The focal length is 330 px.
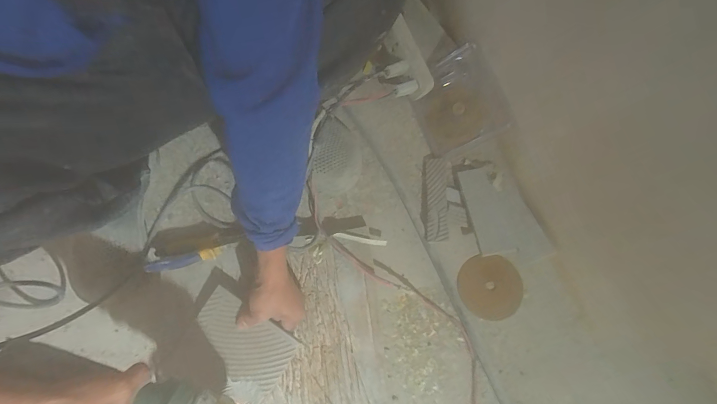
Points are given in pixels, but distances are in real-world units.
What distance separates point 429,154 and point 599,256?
291 mm

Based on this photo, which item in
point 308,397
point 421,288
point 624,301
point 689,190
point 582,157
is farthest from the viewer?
point 421,288

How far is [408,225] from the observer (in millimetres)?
558

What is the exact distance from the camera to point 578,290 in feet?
1.57

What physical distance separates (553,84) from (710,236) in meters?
0.20

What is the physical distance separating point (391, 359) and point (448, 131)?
38.7cm

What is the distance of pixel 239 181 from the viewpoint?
14.29 inches

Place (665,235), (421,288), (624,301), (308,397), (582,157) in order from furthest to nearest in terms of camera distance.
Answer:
(421,288), (308,397), (624,301), (582,157), (665,235)

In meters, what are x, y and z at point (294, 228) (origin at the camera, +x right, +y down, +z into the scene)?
(-0.080, 0.033, 0.414)

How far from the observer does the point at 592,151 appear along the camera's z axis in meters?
0.30

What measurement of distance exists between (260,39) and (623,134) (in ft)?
0.93

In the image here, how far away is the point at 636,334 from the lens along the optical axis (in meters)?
0.41

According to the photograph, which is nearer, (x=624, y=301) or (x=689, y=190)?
(x=689, y=190)

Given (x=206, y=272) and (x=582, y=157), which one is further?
(x=206, y=272)

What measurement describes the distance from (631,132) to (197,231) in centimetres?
57.0

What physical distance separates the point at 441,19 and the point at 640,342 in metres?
0.58

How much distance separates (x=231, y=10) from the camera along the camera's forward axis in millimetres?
250

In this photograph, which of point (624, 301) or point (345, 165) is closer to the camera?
point (624, 301)

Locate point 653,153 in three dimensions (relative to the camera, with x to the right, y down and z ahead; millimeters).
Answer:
(184, -30, 206)

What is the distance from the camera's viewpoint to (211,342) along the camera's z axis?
473 millimetres

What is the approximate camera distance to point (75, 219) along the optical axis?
327 millimetres

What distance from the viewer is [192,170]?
0.59m

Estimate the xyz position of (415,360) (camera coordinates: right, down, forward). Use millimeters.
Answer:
(88, 245, 512)
